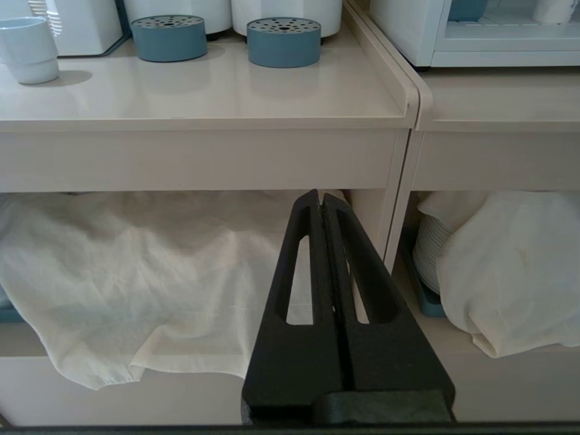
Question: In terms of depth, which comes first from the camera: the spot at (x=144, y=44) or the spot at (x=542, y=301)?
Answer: The spot at (x=144, y=44)

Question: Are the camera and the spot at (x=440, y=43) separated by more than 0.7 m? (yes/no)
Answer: No

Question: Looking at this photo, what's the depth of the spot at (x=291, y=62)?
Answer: 0.607 m

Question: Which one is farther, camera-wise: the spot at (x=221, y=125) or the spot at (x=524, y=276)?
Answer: The spot at (x=524, y=276)

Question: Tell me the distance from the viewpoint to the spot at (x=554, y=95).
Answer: 0.529 m

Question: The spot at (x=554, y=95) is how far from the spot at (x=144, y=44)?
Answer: 0.614 m

